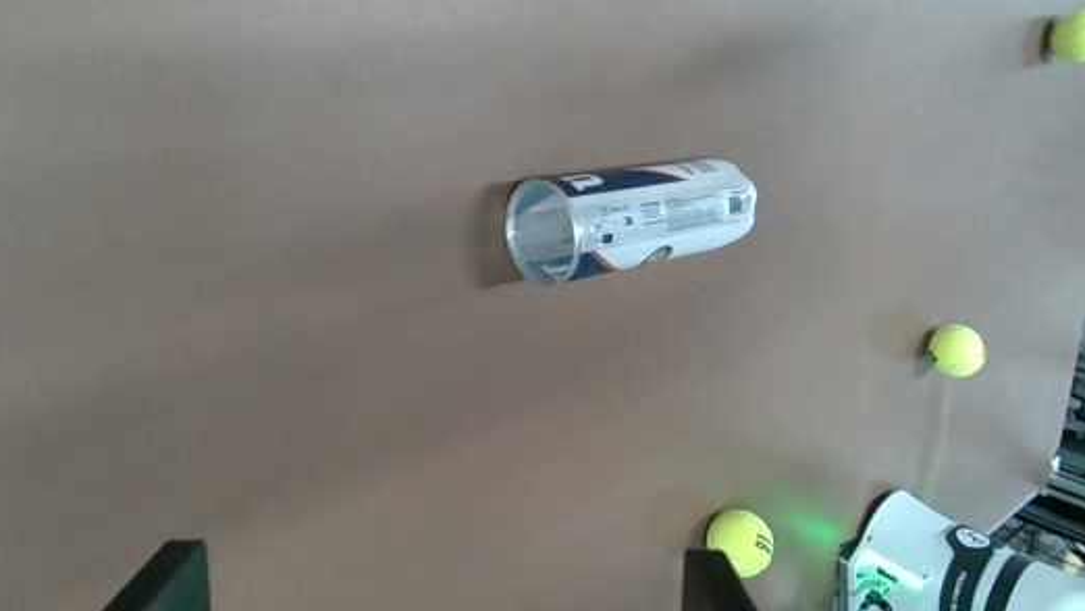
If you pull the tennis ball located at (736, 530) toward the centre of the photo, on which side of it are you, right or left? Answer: left
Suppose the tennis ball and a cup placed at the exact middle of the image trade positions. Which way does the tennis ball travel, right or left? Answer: left
